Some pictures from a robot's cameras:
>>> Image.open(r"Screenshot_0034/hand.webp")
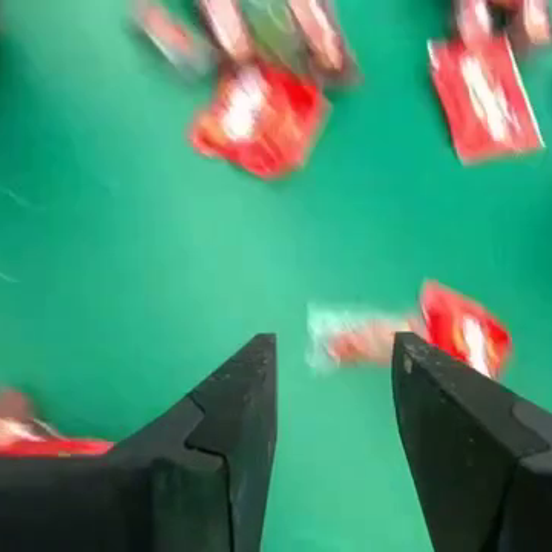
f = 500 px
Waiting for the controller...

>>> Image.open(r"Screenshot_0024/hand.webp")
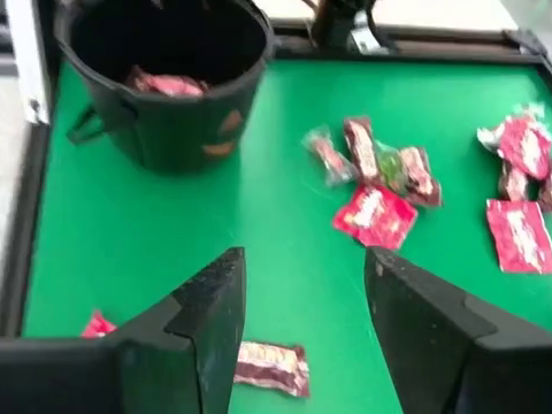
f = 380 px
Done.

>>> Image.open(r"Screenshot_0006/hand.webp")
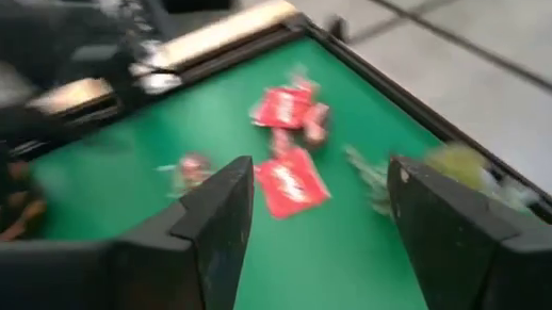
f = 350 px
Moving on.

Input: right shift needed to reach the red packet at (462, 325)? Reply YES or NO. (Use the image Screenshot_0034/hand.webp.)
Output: YES.
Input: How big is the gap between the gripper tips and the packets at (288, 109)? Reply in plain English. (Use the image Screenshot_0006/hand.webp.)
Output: I'd put it at 40.9 cm.
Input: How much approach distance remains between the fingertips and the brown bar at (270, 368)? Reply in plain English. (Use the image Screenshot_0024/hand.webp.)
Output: About 13.9 cm, forward only.
